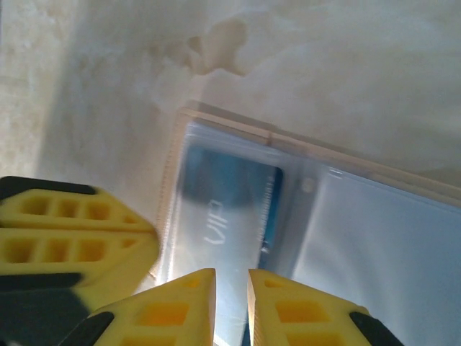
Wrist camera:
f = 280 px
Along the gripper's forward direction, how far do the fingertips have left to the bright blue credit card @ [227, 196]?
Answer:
46mm
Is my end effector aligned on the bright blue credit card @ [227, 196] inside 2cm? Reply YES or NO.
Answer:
YES
